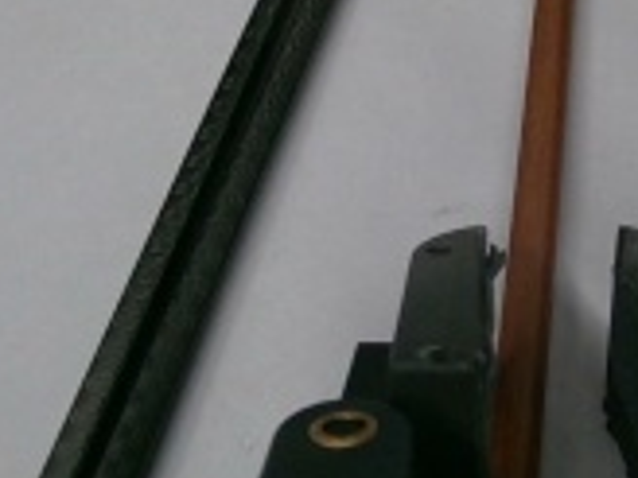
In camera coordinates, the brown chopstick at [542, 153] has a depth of 12.5 cm.
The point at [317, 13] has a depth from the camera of 14.7 cm.
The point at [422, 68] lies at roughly 13.9 cm from the camera.
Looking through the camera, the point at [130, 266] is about 14.0 cm away.
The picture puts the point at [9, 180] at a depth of 15.4 cm.
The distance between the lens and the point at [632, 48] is 13.0 cm.
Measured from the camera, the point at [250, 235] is 13.6 cm away.
